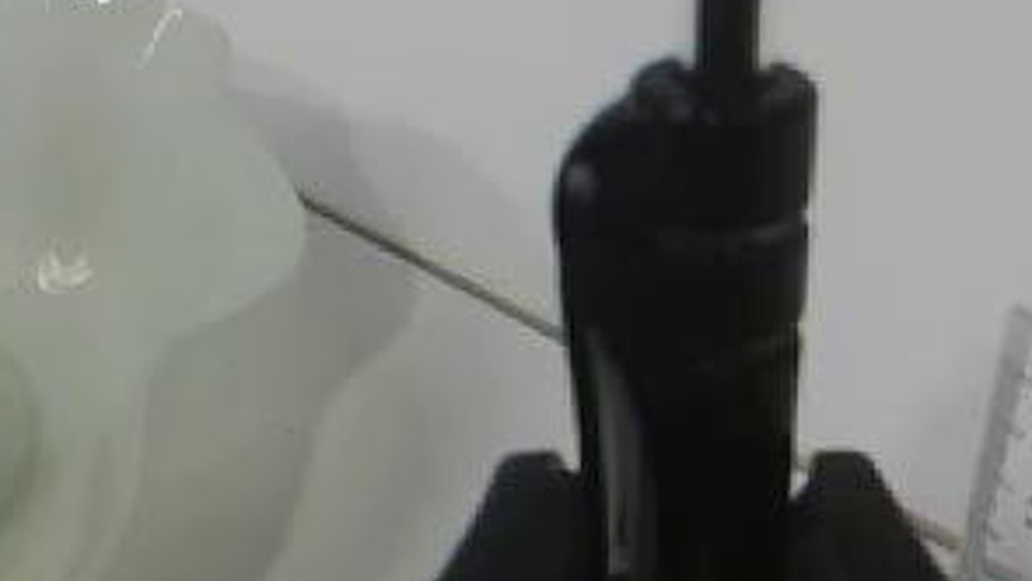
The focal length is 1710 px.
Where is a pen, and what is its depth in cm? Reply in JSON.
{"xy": [680, 194], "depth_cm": 9.9}
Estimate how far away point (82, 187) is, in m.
0.374
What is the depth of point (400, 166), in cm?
40.5
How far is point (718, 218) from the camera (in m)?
0.100
